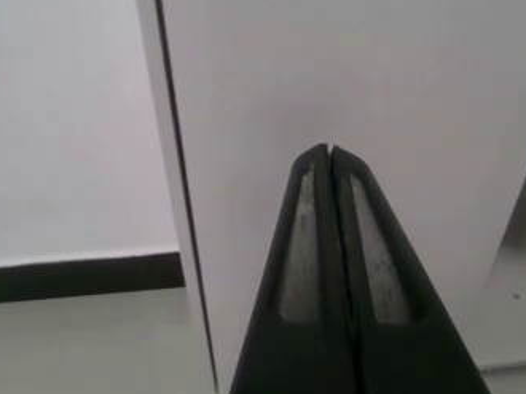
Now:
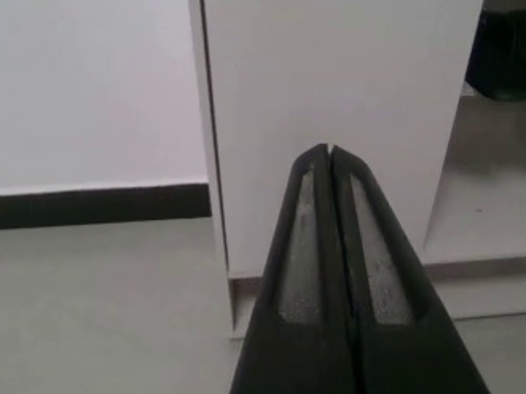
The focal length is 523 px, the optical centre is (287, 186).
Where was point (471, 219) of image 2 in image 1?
[507, 309]
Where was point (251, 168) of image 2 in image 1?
[238, 289]
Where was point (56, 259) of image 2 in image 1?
[13, 345]
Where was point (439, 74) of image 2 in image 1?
[489, 173]
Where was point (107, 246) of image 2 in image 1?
[74, 328]
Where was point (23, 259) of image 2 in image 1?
out of view
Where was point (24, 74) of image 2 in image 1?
out of view
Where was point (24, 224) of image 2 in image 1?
out of view
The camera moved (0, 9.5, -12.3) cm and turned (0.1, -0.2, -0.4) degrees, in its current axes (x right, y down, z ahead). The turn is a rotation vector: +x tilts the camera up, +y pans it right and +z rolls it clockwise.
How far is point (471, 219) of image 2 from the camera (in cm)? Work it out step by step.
Match in image 1: (507, 309)
Lens distortion: small
Without the rotation = (507, 309) rotated by (-0.1, 0.2, 0.4) degrees = (508, 312)
Parallax in y = 312 - 219 = 93 px
Pixels from centre = 312 - 186 = 126 px
Depth = (focal length * move down - pixels from centre * move ahead) / parallax = (523 * 9.5 - 126 * (-12.3)) / 93 = (4968.5 - (-1549.8)) / 93 = 6518.3 / 93 = 70.1 cm
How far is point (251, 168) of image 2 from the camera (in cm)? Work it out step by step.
Match in image 1: (238, 289)
Lens distortion: small
Without the rotation = (238, 289) rotated by (-0.1, 0.2, 0.4) degrees = (239, 290)
Parallax in y = 290 - 168 = 122 px
Pixels from centre = 290 - 186 = 104 px
Depth = (focal length * move down - pixels from centre * move ahead) / parallax = (523 * 9.5 - 104 * (-12.3)) / 122 = (4968.5 - (-1279.2)) / 122 = 6247.7 / 122 = 51.2 cm
